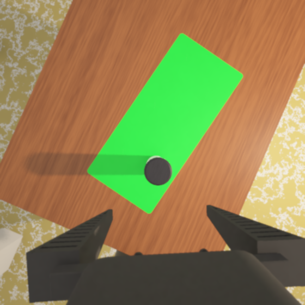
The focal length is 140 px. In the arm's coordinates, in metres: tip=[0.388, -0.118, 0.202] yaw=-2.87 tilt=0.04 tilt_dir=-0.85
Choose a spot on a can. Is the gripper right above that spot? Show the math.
Can: pixel (158, 171)
Where the gripper would land: (154, 175)
Offset right in the picture: about 0.005 m
Offset up in the picture: about 0.029 m
Picture right, in the arm's axes = (cos(yaw), sin(yaw)) = (cos(-2.87), sin(-2.87)) = (-0.963, -0.268)
Picture up, in the arm's axes = (-sin(yaw), cos(yaw)) = (0.268, -0.963)
Move = offset right * picture right + offset up * picture up = 0.005 * (-0.963, -0.268) + 0.029 * (0.268, -0.963) = (0.003, -0.029) m
New position = tip + move = (0.388, -0.118) + (0.003, -0.029) = (0.391, -0.147) m
Length of the move = sqrt(0.003^2 + (-0.029)^2) = 0.029 m
Lined up (within 0.02 m)? 0.029 >= 0.02, so no
